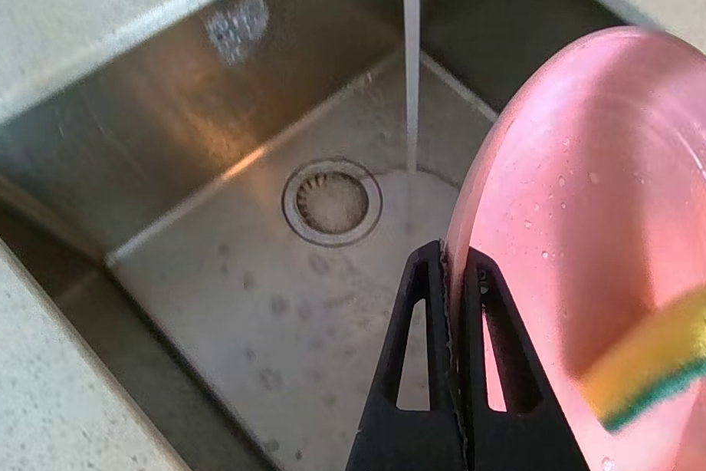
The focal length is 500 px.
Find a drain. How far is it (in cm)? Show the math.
Pixel: (332, 196)
Opposite edges: (284, 211), (380, 194)
Span in the image = sqrt((380 - 284)**2 + (211 - 194)**2) = 97 px
Actual span ~ 11.8 cm
Depth = focal length * actual span / span in the image = 500 * 11.8 / 97 = 60.8 cm
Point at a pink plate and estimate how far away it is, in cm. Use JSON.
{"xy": [622, 208], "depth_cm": 19.1}
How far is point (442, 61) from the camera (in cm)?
65.3
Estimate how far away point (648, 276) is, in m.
0.201
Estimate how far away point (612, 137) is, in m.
0.182
